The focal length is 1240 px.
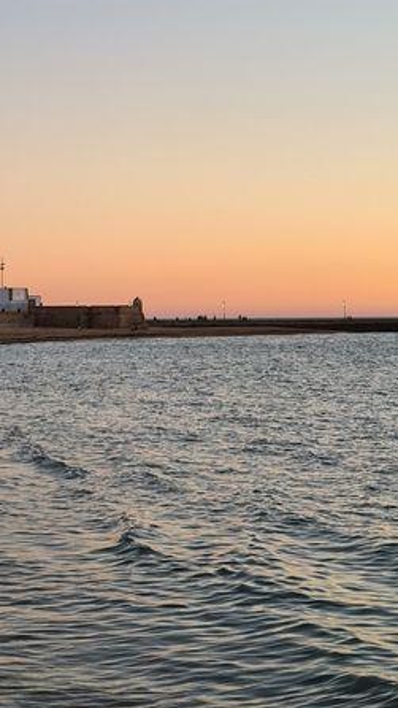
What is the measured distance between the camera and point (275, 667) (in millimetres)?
18670

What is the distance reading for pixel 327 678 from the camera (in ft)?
59.5

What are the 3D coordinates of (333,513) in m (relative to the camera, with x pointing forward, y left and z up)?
(33.11, -3.41, -4.03)

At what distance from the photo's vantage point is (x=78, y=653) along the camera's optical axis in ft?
61.8

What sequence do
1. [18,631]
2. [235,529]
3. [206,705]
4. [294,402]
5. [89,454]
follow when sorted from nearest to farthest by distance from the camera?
[206,705] → [18,631] → [235,529] → [89,454] → [294,402]

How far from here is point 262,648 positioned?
770 inches

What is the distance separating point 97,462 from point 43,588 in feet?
68.3

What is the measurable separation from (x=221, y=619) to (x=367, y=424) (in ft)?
136

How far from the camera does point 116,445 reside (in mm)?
50396

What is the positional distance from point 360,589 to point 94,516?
947cm

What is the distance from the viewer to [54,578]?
24051 mm

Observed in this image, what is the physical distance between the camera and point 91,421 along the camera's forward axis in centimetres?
6152

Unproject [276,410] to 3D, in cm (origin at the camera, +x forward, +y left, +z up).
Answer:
(7053, -424, -307)

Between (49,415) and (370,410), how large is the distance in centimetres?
1842

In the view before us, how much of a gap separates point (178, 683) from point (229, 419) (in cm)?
4580

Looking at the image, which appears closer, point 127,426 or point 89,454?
point 89,454

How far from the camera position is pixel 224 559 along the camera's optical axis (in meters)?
26.1

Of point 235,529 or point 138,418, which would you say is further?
point 138,418

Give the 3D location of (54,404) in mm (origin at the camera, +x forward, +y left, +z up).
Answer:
(72672, 8401, -2926)

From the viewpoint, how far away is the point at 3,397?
7828 centimetres

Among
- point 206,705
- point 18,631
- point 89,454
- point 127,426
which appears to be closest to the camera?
point 206,705

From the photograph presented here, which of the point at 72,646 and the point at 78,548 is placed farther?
the point at 78,548

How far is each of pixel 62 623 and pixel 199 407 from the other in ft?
168
